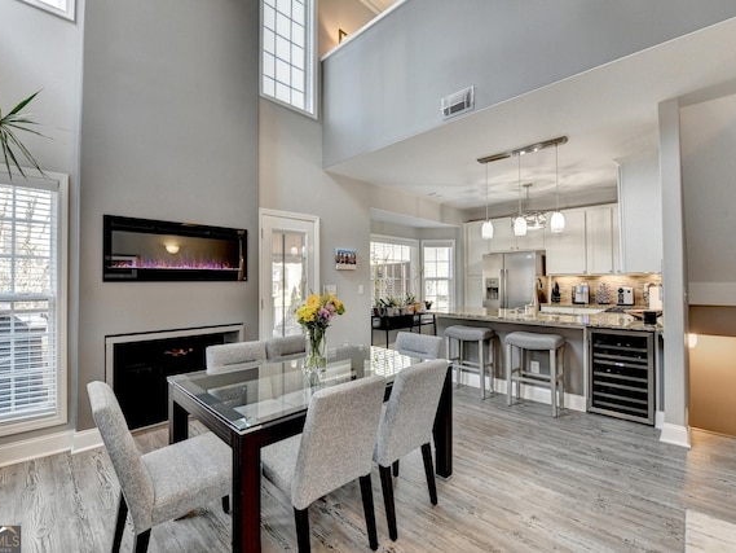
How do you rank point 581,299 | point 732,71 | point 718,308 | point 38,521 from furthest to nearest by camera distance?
point 581,299 → point 718,308 → point 732,71 → point 38,521

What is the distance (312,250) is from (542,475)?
10.6ft

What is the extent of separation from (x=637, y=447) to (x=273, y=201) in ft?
13.2

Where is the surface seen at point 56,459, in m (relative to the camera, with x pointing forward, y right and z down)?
(2.64, -2.34, 1.37)

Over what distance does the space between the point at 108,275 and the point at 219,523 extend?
2.10 m

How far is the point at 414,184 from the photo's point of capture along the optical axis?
547cm

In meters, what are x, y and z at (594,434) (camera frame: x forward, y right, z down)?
(3.18, 1.91, 1.33)

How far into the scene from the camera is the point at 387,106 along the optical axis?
382 centimetres

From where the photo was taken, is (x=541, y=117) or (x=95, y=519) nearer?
(x=95, y=519)

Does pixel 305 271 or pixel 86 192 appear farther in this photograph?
pixel 305 271

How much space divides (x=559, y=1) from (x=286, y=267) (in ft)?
11.1

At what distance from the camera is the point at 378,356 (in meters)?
2.85

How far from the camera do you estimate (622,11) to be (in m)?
2.41

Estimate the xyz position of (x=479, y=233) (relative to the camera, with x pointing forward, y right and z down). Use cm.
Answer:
(713, 212, -82)

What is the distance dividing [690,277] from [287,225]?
3977 mm

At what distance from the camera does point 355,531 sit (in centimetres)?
193

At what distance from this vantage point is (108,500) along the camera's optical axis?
215 centimetres

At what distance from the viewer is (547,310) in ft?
20.3

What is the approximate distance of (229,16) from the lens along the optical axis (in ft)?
12.1

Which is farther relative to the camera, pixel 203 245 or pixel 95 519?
pixel 203 245

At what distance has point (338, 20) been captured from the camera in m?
5.00

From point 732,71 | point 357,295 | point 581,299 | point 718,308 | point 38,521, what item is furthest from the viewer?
point 581,299

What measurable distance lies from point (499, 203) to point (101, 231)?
6.17 meters
